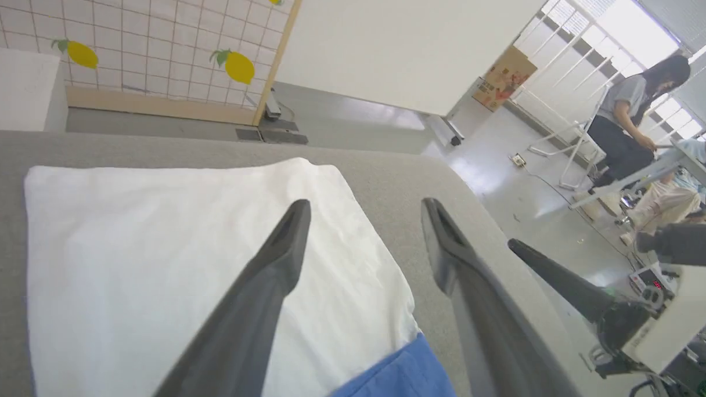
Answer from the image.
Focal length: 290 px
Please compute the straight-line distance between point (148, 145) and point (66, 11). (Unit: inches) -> 19.8 inches
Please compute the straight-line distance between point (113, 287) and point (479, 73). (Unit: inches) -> 67.0 inches
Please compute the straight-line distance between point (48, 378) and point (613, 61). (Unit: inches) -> 146.7 inches
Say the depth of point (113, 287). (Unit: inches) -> 8.6 inches
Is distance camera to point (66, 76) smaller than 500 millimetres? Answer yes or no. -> No
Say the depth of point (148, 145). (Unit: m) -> 0.327 metres
